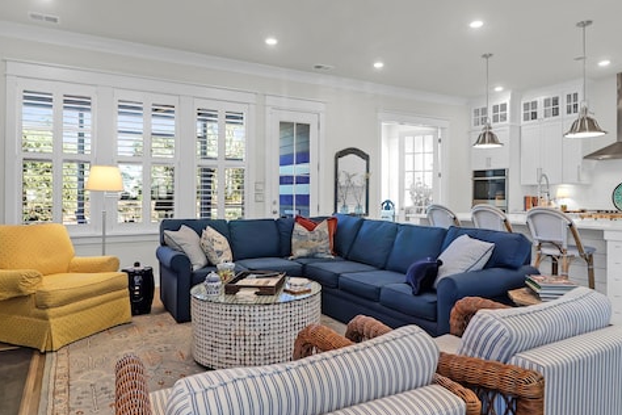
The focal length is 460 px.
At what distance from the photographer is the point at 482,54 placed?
18.1 ft

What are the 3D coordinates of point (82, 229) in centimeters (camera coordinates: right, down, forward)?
(-252, 24, 503)

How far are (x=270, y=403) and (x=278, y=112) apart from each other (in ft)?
18.4

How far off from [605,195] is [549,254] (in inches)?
143

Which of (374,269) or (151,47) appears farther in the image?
(151,47)

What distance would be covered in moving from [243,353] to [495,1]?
360 cm

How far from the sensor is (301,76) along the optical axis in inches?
251

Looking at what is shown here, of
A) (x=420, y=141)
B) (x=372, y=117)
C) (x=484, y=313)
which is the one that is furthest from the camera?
(x=420, y=141)

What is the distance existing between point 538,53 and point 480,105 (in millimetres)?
2551

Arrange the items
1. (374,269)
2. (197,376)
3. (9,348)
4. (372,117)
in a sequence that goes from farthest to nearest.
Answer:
1. (372,117)
2. (374,269)
3. (9,348)
4. (197,376)

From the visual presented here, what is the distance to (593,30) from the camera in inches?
184

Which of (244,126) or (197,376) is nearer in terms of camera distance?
(197,376)

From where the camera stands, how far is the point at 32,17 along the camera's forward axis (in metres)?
4.40

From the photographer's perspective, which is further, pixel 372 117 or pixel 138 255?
pixel 372 117

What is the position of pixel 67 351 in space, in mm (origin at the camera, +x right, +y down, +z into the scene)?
(-1712, 1009, 3243)

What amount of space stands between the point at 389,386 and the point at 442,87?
6870 millimetres

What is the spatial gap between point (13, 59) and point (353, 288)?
4.10m

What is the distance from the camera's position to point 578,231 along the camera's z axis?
13.9ft

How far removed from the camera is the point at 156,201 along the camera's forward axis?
5.46 m

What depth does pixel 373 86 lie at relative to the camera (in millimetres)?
7030

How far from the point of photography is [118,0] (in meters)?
4.02

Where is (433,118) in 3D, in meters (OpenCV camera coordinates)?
(2.08, -1.51, 7.72)

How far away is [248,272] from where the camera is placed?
3596 mm
